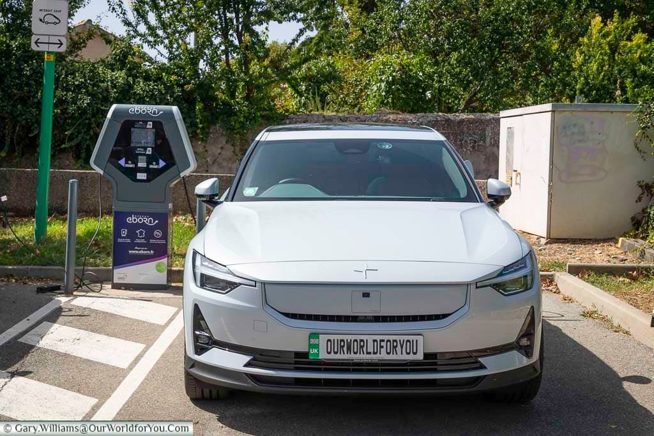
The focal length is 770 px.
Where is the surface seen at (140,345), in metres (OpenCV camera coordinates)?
(-1.36, 0.93, 5.62)

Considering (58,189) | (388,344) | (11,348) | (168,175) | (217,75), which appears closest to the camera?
(388,344)

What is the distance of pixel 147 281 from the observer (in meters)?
7.61

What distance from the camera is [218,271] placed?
3957 mm

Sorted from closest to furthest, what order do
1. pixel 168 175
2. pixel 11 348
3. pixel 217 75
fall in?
pixel 11 348 → pixel 168 175 → pixel 217 75

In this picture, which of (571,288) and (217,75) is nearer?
(571,288)

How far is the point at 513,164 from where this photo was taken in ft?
35.8

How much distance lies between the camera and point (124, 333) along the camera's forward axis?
5.93 meters

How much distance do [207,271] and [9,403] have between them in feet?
4.64

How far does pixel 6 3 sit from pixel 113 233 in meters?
7.68

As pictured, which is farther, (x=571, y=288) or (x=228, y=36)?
(x=228, y=36)

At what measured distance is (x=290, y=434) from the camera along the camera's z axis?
3.93 metres

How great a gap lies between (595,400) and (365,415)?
140 cm

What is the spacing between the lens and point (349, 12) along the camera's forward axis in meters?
24.1

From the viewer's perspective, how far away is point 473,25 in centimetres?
1758

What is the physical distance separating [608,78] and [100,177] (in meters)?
12.0

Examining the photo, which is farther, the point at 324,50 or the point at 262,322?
the point at 324,50

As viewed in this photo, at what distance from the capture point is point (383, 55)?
54.3ft

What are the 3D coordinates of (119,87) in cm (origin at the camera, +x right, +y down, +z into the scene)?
(-349, -219, 1292)

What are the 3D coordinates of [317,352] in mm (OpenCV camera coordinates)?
(-48, 646, 3705)

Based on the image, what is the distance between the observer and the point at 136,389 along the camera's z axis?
4.62 metres

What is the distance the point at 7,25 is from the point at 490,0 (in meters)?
10.4

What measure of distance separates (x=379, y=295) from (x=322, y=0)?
429 inches
